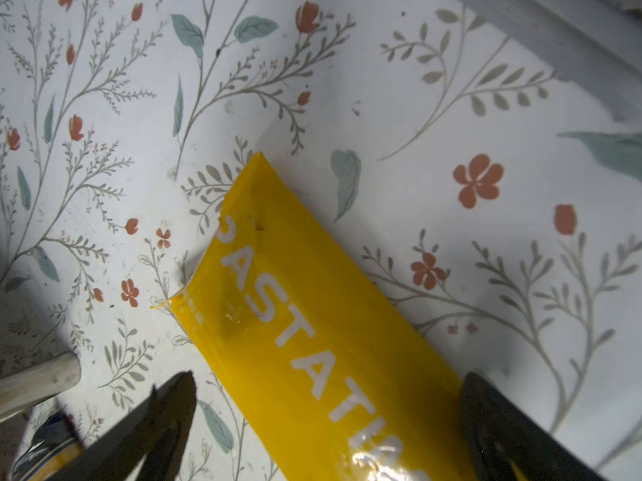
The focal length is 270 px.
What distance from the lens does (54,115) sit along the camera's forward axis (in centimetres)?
18.2

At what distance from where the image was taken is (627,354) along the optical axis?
84mm

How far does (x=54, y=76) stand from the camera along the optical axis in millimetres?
178

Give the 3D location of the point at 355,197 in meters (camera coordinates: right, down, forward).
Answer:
(0.014, -0.017, 0.111)

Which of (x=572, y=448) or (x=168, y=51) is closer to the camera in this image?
(x=572, y=448)

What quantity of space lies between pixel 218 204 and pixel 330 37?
0.087 meters

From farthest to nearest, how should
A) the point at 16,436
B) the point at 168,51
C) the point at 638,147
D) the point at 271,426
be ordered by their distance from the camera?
the point at 16,436 → the point at 168,51 → the point at 271,426 → the point at 638,147

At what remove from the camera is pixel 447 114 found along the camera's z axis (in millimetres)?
95

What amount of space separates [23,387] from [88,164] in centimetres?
13.7

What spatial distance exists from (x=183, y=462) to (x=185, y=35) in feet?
0.739

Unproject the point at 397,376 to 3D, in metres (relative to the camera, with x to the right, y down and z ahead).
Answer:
(0.025, 0.042, 0.089)

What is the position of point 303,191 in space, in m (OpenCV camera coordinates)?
(-0.008, -0.020, 0.119)

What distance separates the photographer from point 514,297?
0.308ft

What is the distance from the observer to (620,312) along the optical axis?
0.275 ft

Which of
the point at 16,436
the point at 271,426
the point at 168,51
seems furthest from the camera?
the point at 16,436

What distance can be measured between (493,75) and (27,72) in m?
0.287

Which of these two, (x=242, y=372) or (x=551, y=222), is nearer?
(x=551, y=222)

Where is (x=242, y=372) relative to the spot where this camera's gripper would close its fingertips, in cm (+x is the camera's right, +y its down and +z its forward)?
(-3.2, 0.0, 1.2)

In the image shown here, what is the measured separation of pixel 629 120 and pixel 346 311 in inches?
4.03

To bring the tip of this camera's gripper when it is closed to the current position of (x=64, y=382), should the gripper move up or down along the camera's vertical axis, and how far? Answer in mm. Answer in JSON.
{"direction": "down", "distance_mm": 43}

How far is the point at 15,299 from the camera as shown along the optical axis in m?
0.224

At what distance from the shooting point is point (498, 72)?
8.9 centimetres

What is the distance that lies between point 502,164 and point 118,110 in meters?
0.199

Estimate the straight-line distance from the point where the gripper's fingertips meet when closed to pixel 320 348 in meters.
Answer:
0.014

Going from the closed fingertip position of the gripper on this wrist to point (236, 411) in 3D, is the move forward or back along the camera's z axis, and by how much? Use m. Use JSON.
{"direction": "forward", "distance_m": 0.052}

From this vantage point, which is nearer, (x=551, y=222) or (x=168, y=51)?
(x=551, y=222)

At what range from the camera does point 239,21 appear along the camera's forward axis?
122 millimetres
